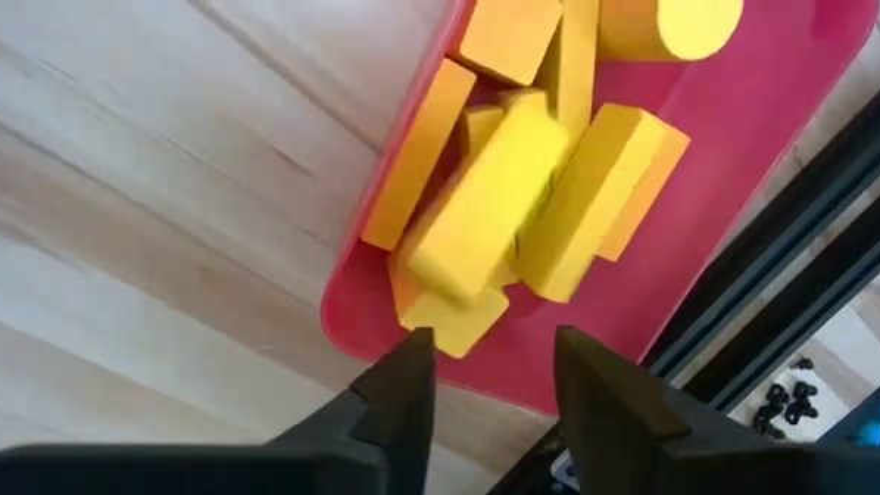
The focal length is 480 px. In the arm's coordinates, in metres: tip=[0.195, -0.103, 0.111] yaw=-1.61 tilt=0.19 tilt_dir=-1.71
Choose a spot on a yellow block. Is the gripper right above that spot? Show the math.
Yellow block: at (436, 115)
Spot straight below the gripper: (444, 261)
Offset right in the picture ~ 0.003 m
Offset up in the picture ~ 0.044 m
Picture right, in the arm's axes = (cos(yaw), sin(yaw)) = (cos(-1.61), sin(-1.61)) = (-0.039, -0.999)
Picture up, in the arm's axes = (-sin(yaw), cos(yaw)) = (0.999, -0.039)
Move = offset right * picture right + offset up * picture up = 0.003 * (-0.039, -0.999) + 0.044 * (0.999, -0.039) = (0.044, -0.005) m
New position = tip + move = (0.195, -0.103) + (0.044, -0.005) = (0.239, -0.108) m
Distance to move = sqrt(0.044**2 + (-0.005)**2) = 0.044 m
Lined up (within 0.02 m)? 0.044 >= 0.02, so no
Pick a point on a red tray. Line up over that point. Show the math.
Red tray: at (740, 97)
Spot straight below the gripper: (444, 261)
Offset right in the picture ~ 0.127 m
Offset up in the picture ~ 0.051 m
Picture right, in the arm's axes = (cos(yaw), sin(yaw)) = (cos(-1.61), sin(-1.61)) = (-0.039, -0.999)
Picture up, in the arm's axes = (-sin(yaw), cos(yaw)) = (0.999, -0.039)
Move = offset right * picture right + offset up * picture up = 0.127 * (-0.039, -0.999) + 0.051 * (0.999, -0.039) = (0.046, -0.129) m
New position = tip + move = (0.195, -0.103) + (0.046, -0.129) = (0.241, -0.232) m
Distance to move = sqrt(0.046**2 + (-0.129)**2) = 0.137 m
Already lined up (within 0.02 m)? 0.137 >= 0.02, so no
